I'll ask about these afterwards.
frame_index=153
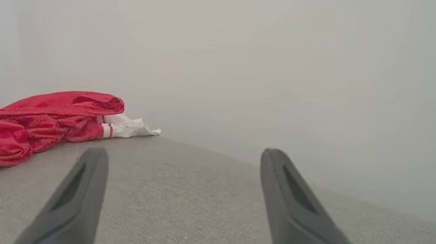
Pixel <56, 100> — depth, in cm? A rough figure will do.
54cm.
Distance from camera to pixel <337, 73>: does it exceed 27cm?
Yep.
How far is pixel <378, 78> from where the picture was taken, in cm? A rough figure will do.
56cm.
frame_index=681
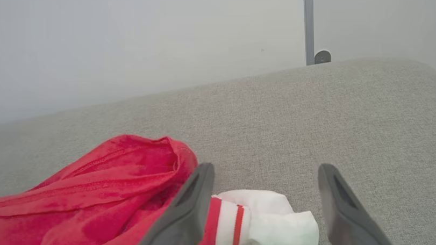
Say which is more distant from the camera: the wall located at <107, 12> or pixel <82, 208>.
The wall located at <107, 12>.
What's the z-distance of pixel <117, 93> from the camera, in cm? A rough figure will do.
68cm.
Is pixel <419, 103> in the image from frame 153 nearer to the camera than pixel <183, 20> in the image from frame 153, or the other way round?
Pixel <419, 103> in the image from frame 153.
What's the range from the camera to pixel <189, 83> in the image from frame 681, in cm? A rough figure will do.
66cm.
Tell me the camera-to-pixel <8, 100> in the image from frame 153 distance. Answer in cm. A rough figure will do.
100cm.
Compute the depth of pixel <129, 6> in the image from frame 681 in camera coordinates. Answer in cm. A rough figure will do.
55cm.
